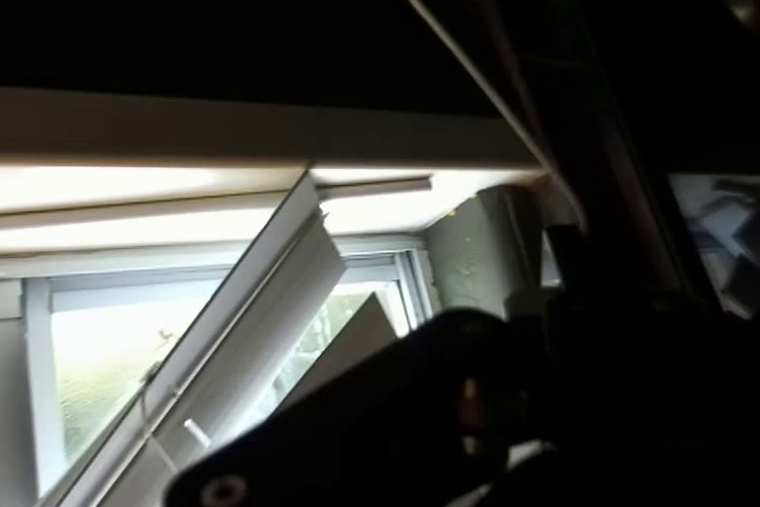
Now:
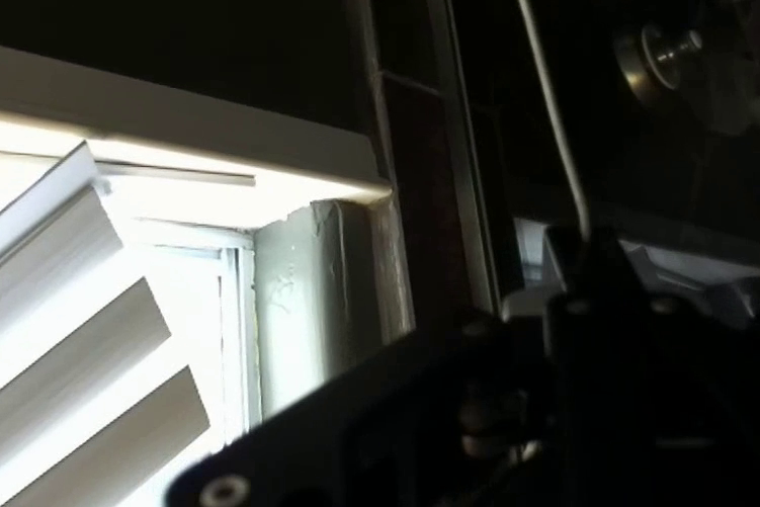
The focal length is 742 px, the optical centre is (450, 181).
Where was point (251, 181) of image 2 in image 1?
[428, 182]
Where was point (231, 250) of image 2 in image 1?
[403, 253]
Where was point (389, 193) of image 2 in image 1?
[547, 171]
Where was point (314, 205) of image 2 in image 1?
[480, 195]
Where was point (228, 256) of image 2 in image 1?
[401, 260]
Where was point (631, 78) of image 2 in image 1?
[741, 12]
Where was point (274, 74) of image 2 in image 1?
[424, 77]
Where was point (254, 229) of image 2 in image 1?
[424, 229]
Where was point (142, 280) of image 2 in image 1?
[374, 288]
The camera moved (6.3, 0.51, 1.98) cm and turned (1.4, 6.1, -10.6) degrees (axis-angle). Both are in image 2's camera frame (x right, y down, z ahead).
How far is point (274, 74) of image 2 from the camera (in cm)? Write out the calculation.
Match in image 1: (424, 77)
Lens distortion: small
With the camera's turn undone = (424, 77) rotated by (-1.4, -6.1, 10.6) degrees = (363, 84)
Disparity in x = 363 - 274 = 89 px
Pixels from centre = 363 - 450 = -87 px
Depth = (focal length * move right - pixels from centre * move ahead) / disparity = (742 * 6.3 - (-87) * 1.98) / 89 = (4674.6 - (-172.26)) / 89 = 4846.86 / 89 = 54.5 cm
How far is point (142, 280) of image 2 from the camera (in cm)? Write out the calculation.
Match in image 1: (374, 288)
Lens distortion: small
With the camera's turn undone = (374, 288) rotated by (-1.4, -6.1, 10.6) degrees = (272, 285)
Disparity in x = 272 - 142 = 130 px
Pixels from centre = 272 - 450 = -178 px
Depth = (focal length * move right - pixels from centre * move ahead) / disparity = (742 * 6.3 - (-178) * 1.98) / 130 = (4674.6 - (-352.44)) / 130 = 5027.04 / 130 = 38.7 cm
